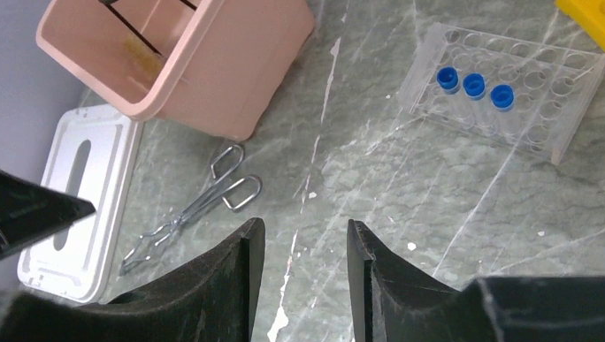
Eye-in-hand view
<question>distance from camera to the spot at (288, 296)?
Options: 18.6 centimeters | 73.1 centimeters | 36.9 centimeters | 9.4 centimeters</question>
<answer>36.9 centimeters</answer>
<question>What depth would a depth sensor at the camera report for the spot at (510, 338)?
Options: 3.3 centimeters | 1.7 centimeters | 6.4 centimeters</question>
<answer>3.3 centimeters</answer>
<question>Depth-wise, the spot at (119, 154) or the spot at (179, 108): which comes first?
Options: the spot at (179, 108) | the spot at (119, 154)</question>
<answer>the spot at (179, 108)</answer>
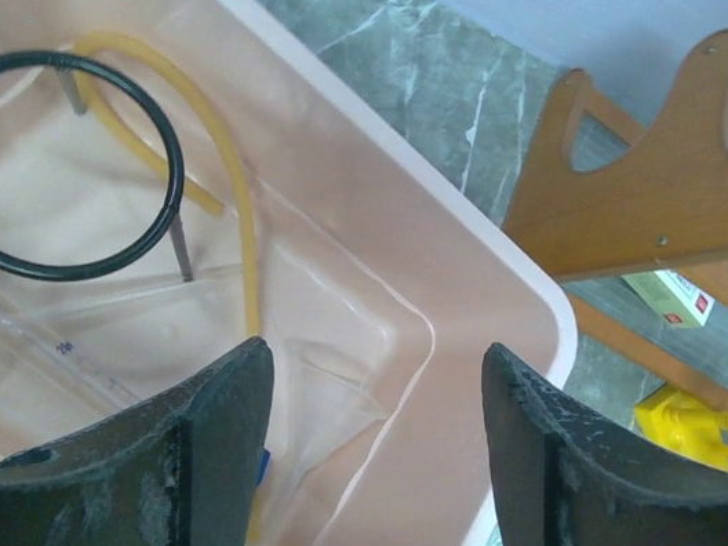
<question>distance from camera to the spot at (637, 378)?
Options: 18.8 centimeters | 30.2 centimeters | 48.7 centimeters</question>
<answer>48.7 centimeters</answer>
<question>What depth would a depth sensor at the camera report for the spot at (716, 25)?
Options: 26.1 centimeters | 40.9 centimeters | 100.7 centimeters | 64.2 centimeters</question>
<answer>40.9 centimeters</answer>
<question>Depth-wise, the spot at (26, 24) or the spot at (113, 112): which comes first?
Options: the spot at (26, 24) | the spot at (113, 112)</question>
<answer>the spot at (26, 24)</answer>
